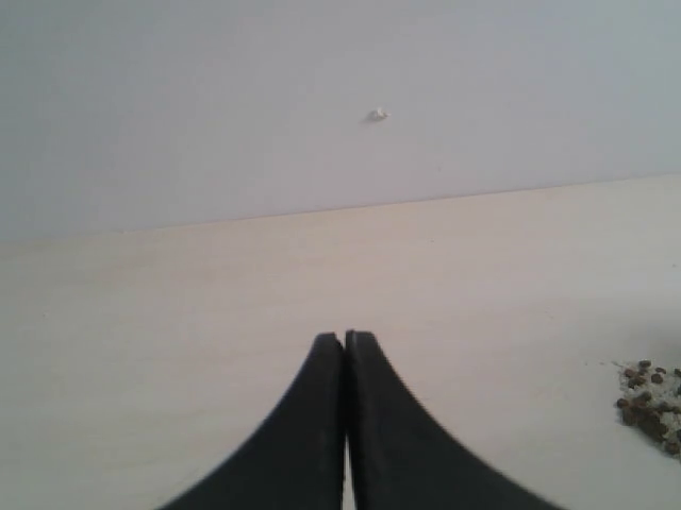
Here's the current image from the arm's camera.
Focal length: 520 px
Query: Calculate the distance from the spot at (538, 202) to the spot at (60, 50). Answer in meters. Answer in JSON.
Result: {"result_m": 0.612}
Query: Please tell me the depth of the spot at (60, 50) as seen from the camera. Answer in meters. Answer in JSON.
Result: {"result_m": 0.590}
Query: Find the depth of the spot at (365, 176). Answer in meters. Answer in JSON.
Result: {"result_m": 0.707}
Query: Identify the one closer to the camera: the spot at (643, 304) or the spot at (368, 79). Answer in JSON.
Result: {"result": "spot at (643, 304)"}
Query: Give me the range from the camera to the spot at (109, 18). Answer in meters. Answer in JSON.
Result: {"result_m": 0.580}
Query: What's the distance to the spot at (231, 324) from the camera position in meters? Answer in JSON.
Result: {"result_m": 0.499}
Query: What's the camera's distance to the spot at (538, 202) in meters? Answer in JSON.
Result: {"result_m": 0.704}
